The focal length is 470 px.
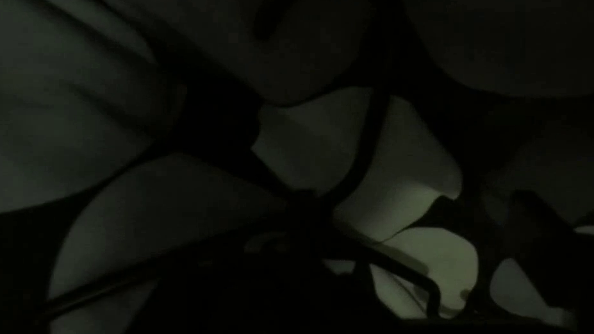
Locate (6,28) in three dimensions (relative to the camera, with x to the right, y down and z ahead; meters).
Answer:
(-0.081, -0.039, 0.137)

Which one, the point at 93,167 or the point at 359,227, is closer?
the point at 93,167

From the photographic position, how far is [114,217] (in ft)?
0.518

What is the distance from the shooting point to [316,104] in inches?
6.59

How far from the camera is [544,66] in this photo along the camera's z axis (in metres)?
0.156

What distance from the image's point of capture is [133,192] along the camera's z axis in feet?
0.521

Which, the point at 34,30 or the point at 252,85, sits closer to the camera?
the point at 34,30

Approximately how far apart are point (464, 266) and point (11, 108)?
0.660 ft

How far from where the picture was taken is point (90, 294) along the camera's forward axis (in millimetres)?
157

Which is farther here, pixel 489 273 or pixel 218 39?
pixel 489 273

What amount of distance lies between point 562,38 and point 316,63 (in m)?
0.081

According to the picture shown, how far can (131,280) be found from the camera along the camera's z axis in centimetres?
16.0

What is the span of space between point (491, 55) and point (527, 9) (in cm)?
1.8

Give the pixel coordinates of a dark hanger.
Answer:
[372, 129]

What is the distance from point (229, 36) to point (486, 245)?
15.5 centimetres

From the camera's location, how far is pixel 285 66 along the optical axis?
0.517 feet

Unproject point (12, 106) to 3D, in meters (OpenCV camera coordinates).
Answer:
(-0.082, -0.018, 0.142)

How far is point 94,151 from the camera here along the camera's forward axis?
0.501 feet
